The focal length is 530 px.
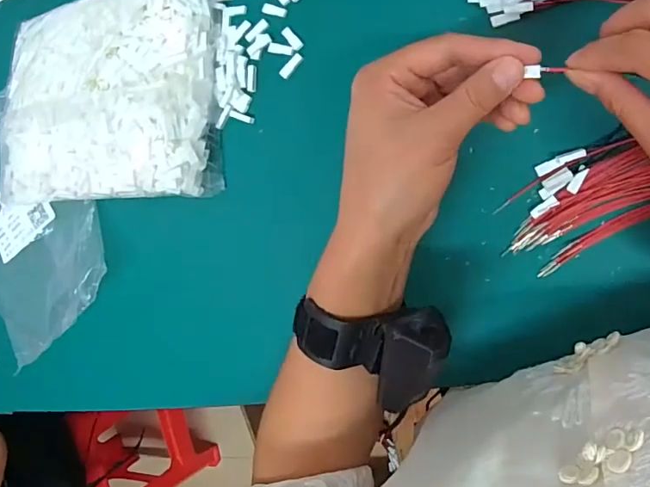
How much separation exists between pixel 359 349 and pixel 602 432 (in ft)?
0.465

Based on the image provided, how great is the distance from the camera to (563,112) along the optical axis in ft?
1.011

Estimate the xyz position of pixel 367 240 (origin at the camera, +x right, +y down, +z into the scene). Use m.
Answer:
(0.021, -0.001, 0.262)

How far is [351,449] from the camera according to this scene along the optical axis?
1.085 ft

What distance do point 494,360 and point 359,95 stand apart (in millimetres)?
211

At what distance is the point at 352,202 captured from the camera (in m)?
0.264

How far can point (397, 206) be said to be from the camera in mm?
254

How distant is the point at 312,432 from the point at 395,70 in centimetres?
22.0

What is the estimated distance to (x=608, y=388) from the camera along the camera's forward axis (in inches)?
8.93

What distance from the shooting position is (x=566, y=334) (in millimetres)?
332

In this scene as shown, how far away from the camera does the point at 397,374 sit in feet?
0.944

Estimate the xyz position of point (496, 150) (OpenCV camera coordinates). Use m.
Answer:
(0.108, -0.061, 0.326)

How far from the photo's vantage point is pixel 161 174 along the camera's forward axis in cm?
37.2

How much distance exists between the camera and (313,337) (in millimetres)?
296

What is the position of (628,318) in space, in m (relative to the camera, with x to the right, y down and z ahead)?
(0.203, 0.050, 0.313)
